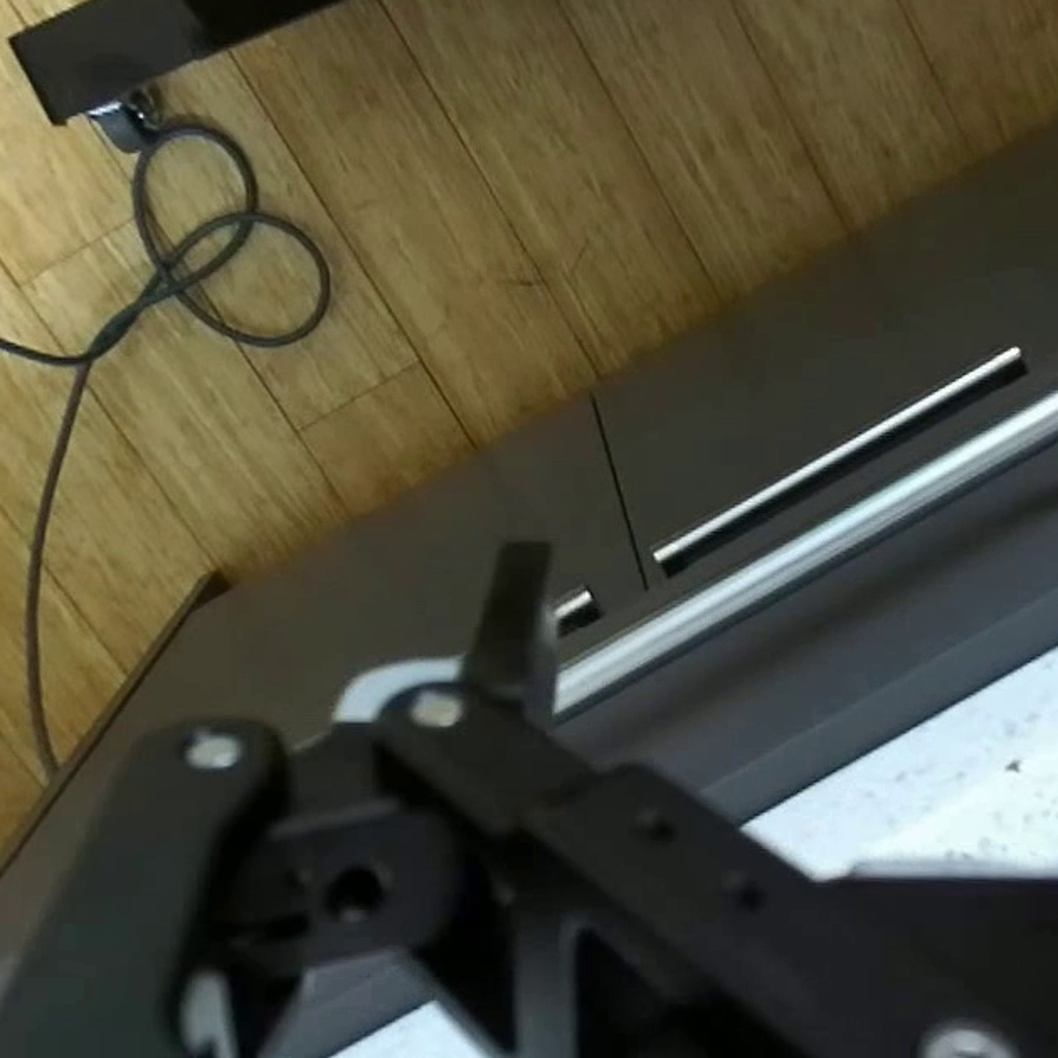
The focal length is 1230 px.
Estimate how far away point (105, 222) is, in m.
1.11
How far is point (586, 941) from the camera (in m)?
0.09
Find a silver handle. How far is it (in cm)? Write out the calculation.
Position in the image: (988, 374)
Opposite edges: (658, 563), (1020, 353)
Span in the image = sqrt((1020 - 658)**2 + (563 - 353)**2) = 419 px
Real span ~ 17.2 cm
Depth = focal length * real span / span in the image = 1230 * 17.2 / 419 = 50.5 cm
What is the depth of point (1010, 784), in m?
0.29
